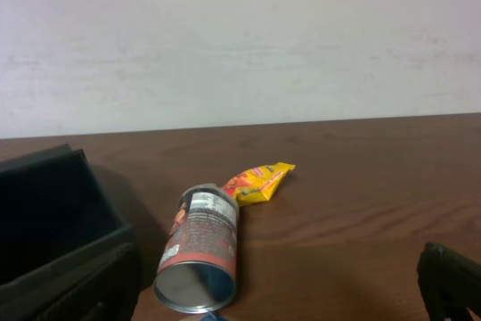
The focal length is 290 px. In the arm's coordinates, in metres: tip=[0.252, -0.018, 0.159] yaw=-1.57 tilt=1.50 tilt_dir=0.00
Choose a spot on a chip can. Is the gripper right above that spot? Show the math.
Chip can: at (194, 282)
Going straight down, the gripper lands: below the image
Offset right in the image ~ -0.071 m
Offset up in the image ~ 0.089 m
Image right, in the arm's axes = (cos(yaw), sin(yaw)) = (cos(-1.57), sin(-1.57)) = (0.001, -1.000)
Image up, in the arm's axes = (-sin(yaw), cos(yaw)) = (1.000, 0.001)
Move = offset right * image right + offset up * image up = -0.071 * (0.001, -1.000) + 0.089 * (1.000, 0.001) = (0.089, 0.071) m
Goal = tip + move = (0.252, -0.018) + (0.089, 0.071) = (0.341, 0.053) m
Distance to move = sqrt(0.089**2 + 0.071**2) = 0.114 m
Lined up (within 0.02 m)? 0.114 >= 0.02, so no
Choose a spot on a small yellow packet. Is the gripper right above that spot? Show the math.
Small yellow packet: at (252, 186)
Going straight down, the gripper lands: below the image
Offset right in the image ~ -0.038 m
Offset up in the image ~ 0.246 m
Image right, in the arm's axes = (cos(yaw), sin(yaw)) = (cos(-1.57), sin(-1.57)) = (0.001, -1.000)
Image up, in the arm's axes = (-sin(yaw), cos(yaw)) = (1.000, 0.001)
Move = offset right * image right + offset up * image up = -0.038 * (0.001, -1.000) + 0.246 * (1.000, 0.001) = (0.246, 0.038) m
Goal = tip + move = (0.252, -0.018) + (0.246, 0.038) = (0.498, 0.020) m
Distance to move = sqrt(0.246**2 + 0.038**2) = 0.249 m
Lined up (within 0.02 m)? 0.249 >= 0.02, so no
